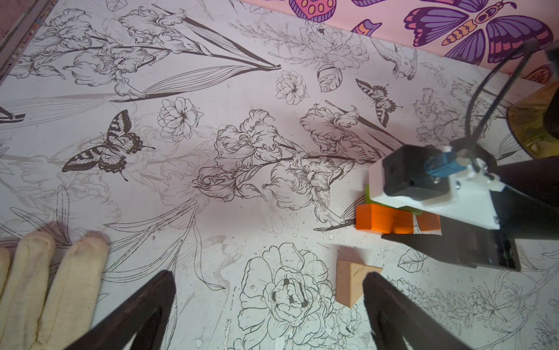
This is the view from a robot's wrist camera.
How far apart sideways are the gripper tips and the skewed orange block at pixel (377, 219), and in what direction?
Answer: I'd say 13 centimeters to the right.
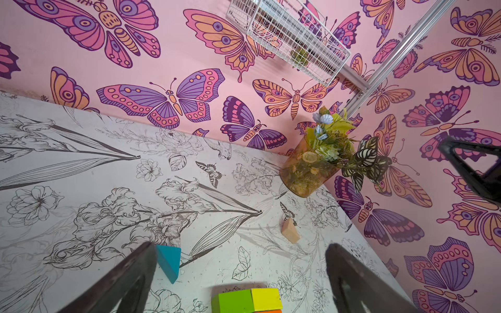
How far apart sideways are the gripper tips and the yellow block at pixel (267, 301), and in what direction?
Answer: I'd say 4 centimeters to the right.
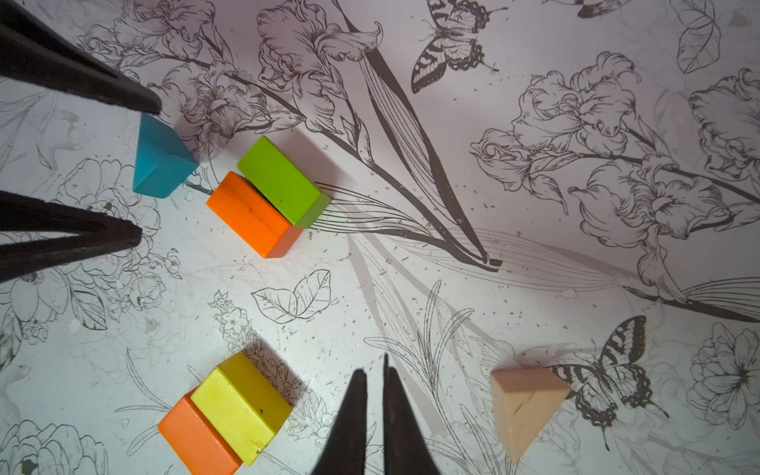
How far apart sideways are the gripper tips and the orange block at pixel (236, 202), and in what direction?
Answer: I'd say 10 centimeters to the left.
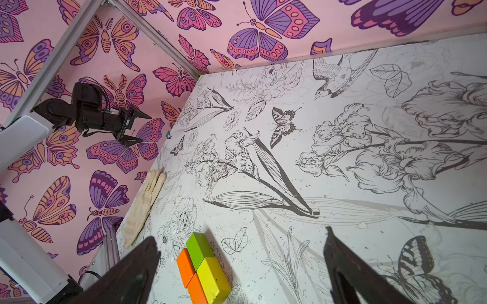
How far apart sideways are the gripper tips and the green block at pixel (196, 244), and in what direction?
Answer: I'd say 8 centimeters to the left.
